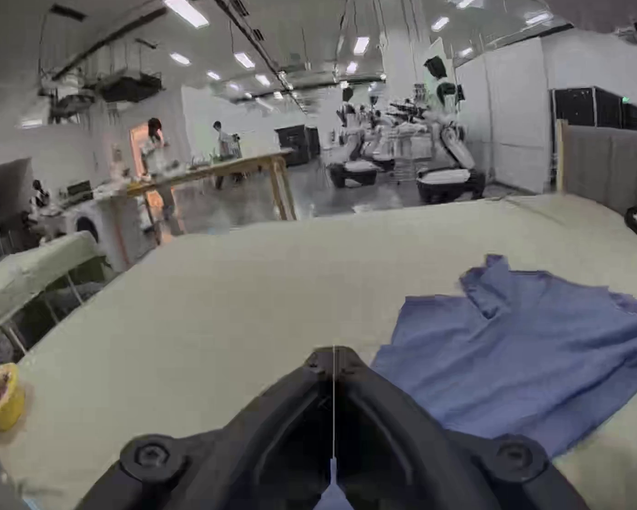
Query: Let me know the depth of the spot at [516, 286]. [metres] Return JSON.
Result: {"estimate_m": 0.418}
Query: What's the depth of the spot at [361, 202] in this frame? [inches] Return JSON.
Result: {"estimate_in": 118.1}
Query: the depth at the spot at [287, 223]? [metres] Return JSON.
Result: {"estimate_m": 1.096}
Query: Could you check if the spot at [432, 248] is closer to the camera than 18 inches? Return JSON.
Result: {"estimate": false}
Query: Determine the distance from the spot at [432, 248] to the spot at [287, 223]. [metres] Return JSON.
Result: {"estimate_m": 0.629}
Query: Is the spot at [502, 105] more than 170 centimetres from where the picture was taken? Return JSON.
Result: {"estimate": true}
